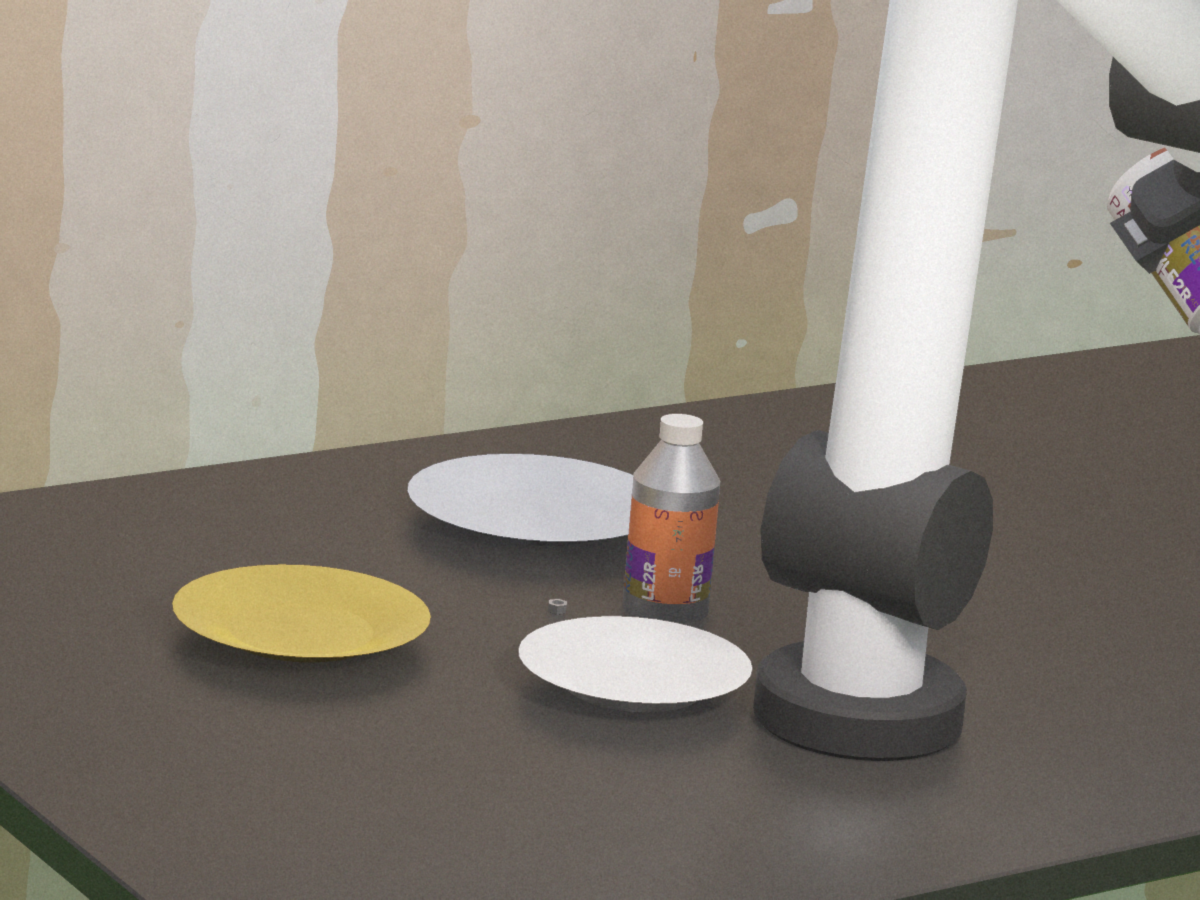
Input: How far from the camera would you say the plate near (x=635, y=662) is in centimeters? No need to be exact.
Output: 306
Input: Roughly how much farther back than the bottle near (x=672, y=527) is the spot at (x=597, y=192) in centimeters? No need to be exact.
Output: 57
Input: Estimate the distance from the camera to the spot at (x=757, y=509). (in centimeters) No need to be exact.
Output: 340
Input: Depth estimate for the spot at (x=954, y=85), please. (in centimeters) No need to be exact.
Output: 284
Input: Estimate the real-world distance between the plate near (x=635, y=662) and the spot at (x=627, y=586). (in centimeters) No need to be exact.
Output: 11
Input: the depth at the spot at (x=142, y=437) in centimeters? No need to be exact.
Output: 352
